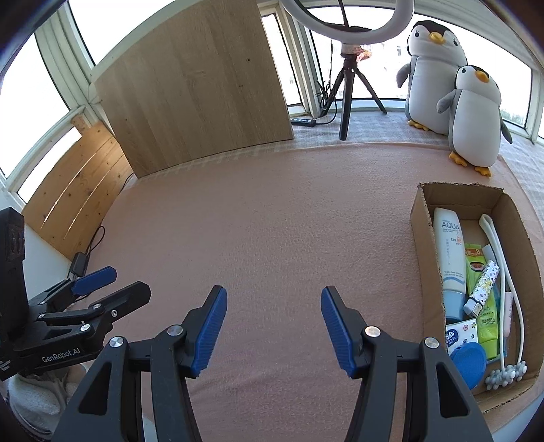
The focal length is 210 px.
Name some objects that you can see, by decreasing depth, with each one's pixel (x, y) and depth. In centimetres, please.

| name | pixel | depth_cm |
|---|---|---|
| black power strip | [310, 122] | 45.5 |
| black tripod | [350, 68] | 31.2 |

